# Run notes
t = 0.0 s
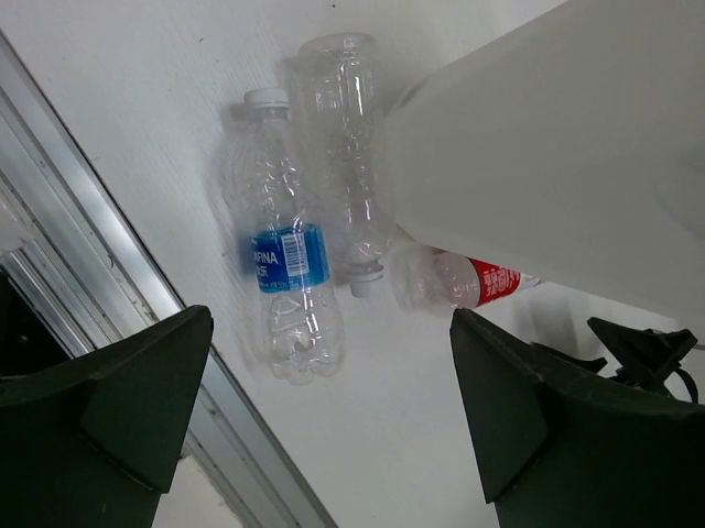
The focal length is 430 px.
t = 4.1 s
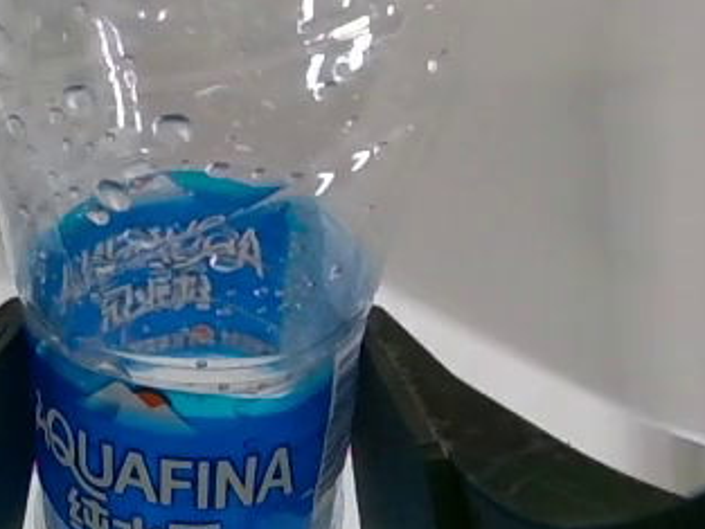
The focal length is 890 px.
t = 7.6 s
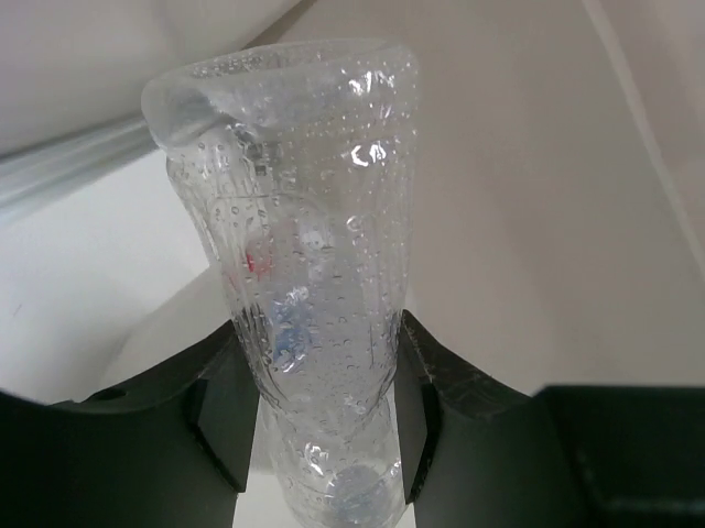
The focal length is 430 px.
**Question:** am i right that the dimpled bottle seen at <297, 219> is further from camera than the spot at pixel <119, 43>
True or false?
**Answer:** False

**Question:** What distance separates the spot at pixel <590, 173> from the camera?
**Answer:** In camera coordinates, the spot at pixel <590, 173> has a depth of 0.573 m.

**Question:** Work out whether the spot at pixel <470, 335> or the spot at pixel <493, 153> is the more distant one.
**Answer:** Of the spot at pixel <470, 335> and the spot at pixel <493, 153>, the one farther from the camera is the spot at pixel <470, 335>.

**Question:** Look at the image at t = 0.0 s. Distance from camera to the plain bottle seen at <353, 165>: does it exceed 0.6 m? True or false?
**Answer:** False

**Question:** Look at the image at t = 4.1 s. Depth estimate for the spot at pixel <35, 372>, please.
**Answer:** As far as I can tell, the spot at pixel <35, 372> is 0.118 m from the camera.

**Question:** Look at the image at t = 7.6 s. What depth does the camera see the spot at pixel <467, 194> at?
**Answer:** The camera sees the spot at pixel <467, 194> at a depth of 0.664 m.

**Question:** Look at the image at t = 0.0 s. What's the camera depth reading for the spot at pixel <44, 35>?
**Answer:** In camera coordinates, the spot at pixel <44, 35> has a depth of 0.281 m.

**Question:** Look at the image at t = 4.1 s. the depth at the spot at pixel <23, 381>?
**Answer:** From where the picture was taken, the spot at pixel <23, 381> is about 0.122 m away.

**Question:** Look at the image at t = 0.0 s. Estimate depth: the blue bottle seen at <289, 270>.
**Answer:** Looking through the camera, the blue bottle seen at <289, 270> is about 0.319 m away.

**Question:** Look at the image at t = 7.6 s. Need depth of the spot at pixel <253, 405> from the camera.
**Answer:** As far as I can tell, the spot at pixel <253, 405> is 0.126 m from the camera.

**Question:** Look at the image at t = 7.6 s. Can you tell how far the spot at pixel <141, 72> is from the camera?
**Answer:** The picture puts the spot at pixel <141, 72> at a depth of 0.509 m.

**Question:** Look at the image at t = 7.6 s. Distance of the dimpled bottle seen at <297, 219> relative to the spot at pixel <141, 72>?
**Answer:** Between the spot at pixel <141, 72> and the dimpled bottle seen at <297, 219>, the distance is 0.494 m.

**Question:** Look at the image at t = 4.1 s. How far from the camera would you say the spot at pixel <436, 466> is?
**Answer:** As far as I can tell, the spot at pixel <436, 466> is 0.083 m from the camera.

